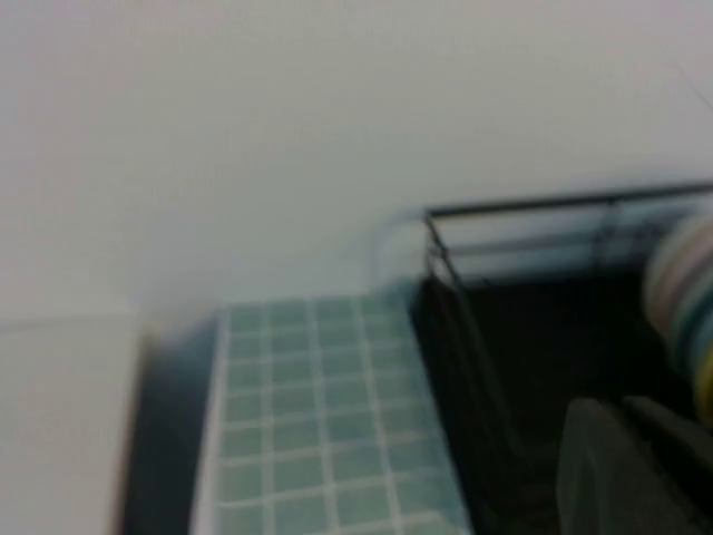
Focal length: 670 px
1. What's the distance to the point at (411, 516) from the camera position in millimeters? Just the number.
511
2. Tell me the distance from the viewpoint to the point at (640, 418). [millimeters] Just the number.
105
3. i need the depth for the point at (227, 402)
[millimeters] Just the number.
587
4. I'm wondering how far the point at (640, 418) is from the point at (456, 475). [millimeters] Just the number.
466
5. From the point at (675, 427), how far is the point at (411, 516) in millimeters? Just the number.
440
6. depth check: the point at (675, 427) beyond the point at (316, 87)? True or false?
false
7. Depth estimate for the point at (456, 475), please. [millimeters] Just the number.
547
